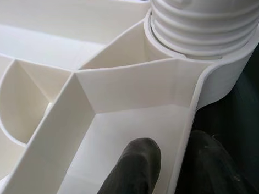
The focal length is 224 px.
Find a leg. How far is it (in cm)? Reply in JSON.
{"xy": [208, 23], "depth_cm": 8.0}
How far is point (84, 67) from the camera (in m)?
0.113
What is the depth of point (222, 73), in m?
0.096
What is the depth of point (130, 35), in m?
0.114
